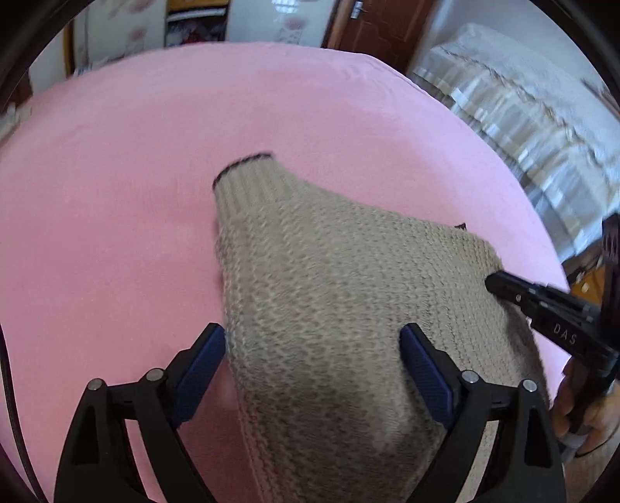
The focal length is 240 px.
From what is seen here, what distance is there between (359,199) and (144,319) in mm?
221

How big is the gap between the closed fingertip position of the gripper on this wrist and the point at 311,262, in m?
0.036

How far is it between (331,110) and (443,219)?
10.18 inches

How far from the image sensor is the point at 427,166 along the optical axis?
1.012 ft

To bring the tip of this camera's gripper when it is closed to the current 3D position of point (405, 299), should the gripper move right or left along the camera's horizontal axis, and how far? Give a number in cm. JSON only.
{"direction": "right", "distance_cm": 6.1}

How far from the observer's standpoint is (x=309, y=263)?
139 millimetres

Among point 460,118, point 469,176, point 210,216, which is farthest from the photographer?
point 460,118

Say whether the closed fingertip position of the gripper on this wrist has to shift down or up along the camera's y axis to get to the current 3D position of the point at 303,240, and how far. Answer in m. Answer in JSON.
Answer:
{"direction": "up", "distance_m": 0.049}

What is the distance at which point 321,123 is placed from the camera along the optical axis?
0.309 m

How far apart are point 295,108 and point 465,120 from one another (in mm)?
1074

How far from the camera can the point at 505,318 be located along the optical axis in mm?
153

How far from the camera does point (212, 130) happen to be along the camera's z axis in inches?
10.09

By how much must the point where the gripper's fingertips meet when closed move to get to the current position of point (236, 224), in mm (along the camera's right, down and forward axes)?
(-46, -59, 17)

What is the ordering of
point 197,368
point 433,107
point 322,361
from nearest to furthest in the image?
point 197,368 < point 322,361 < point 433,107

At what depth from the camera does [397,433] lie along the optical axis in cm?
9.0

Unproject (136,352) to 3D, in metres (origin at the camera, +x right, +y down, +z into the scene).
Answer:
(-0.114, 0.059, 0.119)

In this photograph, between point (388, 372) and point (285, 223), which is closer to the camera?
point (388, 372)

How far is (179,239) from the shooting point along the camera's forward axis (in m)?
0.172

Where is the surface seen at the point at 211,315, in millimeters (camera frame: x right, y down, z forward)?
(-64, 35, 145)

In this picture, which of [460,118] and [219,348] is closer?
[219,348]

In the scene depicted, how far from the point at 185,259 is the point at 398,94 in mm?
655

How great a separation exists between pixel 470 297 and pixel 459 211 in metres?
0.168

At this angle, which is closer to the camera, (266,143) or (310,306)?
(310,306)

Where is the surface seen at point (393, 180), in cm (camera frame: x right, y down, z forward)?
(10.4, -10.1, 26.7)

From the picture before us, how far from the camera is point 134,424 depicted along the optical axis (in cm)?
9.6

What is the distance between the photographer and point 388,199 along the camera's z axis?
0.805 ft

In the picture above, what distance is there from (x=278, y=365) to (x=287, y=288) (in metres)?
0.042
